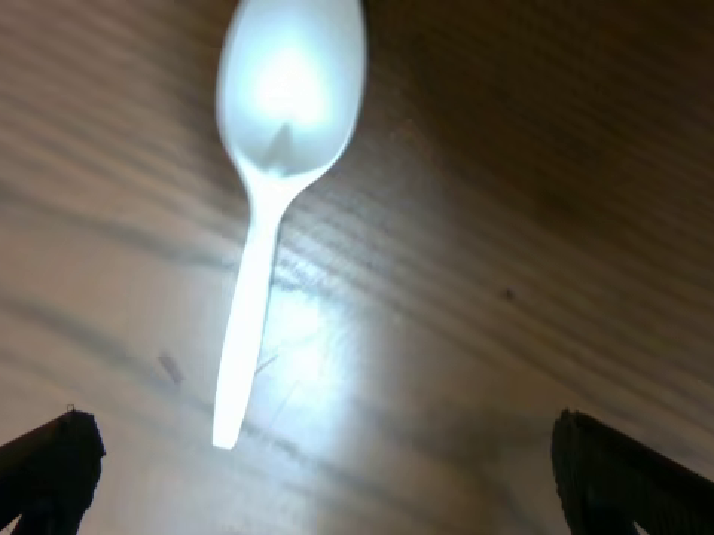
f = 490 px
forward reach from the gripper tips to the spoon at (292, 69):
2.6 in
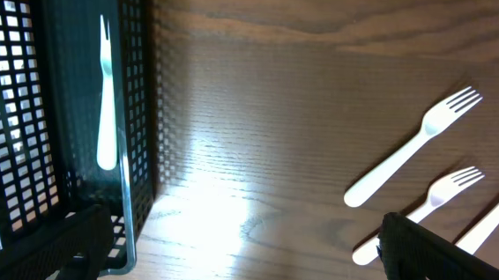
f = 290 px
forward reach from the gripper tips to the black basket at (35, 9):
8.5 in
